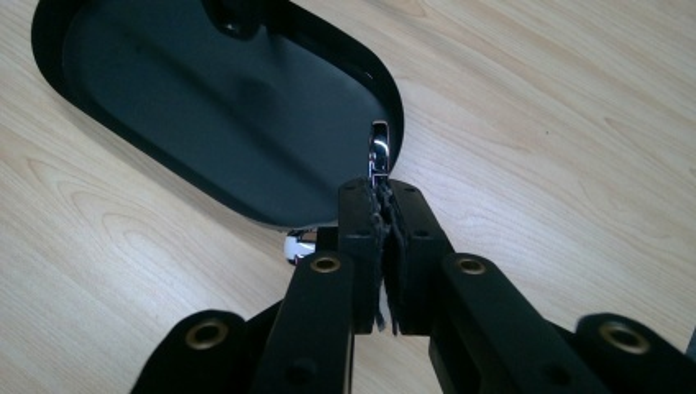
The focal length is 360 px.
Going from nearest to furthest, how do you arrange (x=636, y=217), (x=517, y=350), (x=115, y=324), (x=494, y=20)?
1. (x=517, y=350)
2. (x=115, y=324)
3. (x=636, y=217)
4. (x=494, y=20)

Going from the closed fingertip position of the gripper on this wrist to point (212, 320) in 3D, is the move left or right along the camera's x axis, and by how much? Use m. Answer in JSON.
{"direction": "left", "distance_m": 0.032}

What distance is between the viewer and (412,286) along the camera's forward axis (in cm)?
7.9

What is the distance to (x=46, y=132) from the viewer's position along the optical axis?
0.274 m

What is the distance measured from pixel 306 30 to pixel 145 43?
0.436 feet

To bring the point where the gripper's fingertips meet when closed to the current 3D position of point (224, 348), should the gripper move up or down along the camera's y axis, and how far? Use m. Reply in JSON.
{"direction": "down", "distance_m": 0.017}

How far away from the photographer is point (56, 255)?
253 mm

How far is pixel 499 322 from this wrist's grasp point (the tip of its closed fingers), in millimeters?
59

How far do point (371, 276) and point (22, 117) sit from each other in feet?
1.096

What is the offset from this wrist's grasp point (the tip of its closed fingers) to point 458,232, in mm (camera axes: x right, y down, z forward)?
(74, 20, 153)

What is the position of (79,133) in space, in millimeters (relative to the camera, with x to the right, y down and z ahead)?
(-207, -49, 274)

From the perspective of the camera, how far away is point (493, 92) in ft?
0.963

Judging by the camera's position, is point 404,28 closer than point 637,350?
No

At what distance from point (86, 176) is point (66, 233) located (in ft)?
0.144

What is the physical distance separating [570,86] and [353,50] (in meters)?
0.185

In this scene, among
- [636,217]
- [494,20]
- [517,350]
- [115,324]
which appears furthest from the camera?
[494,20]

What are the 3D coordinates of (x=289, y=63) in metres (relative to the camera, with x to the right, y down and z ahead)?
(-0.047, -0.109, 0.290)

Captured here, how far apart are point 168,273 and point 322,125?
0.156 metres

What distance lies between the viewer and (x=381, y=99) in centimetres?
28.4

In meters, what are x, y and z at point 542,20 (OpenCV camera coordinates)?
(0.172, -0.155, 0.312)

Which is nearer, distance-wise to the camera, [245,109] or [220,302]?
[220,302]

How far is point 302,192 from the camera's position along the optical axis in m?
0.267

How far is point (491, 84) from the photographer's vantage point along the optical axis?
0.969ft

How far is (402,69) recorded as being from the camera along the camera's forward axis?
11.66 inches

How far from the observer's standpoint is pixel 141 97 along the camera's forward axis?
0.281 metres

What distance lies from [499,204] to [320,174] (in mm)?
138

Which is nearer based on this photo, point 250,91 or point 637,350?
point 637,350
